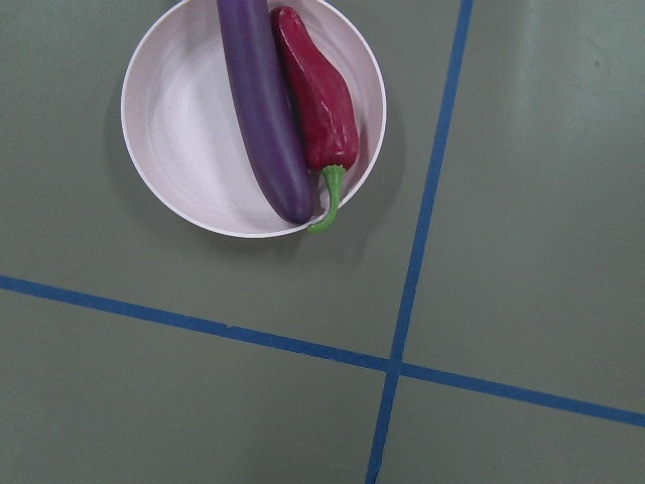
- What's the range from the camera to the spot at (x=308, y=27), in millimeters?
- about 377 millimeters
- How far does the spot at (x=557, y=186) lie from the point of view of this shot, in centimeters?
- about 38.5 centimeters
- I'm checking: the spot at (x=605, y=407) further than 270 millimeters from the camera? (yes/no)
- yes
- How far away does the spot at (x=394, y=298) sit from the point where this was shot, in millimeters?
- about 374 millimeters
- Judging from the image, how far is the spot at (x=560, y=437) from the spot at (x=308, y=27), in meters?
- about 0.384 meters
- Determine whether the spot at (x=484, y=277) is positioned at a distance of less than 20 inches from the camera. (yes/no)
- yes
